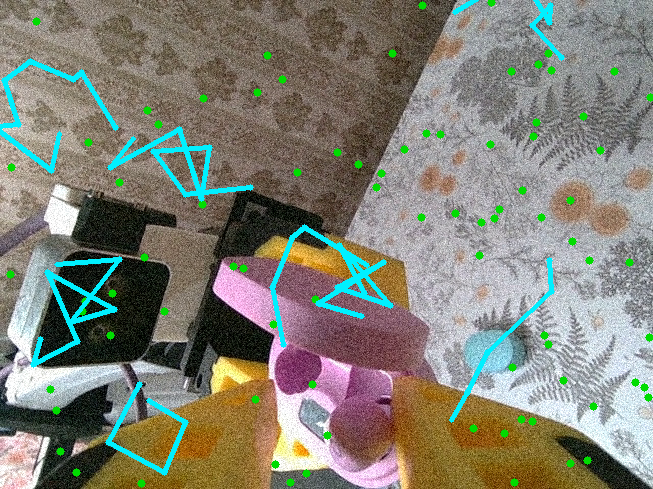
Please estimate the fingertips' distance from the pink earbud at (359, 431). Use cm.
roughly 1.0 cm
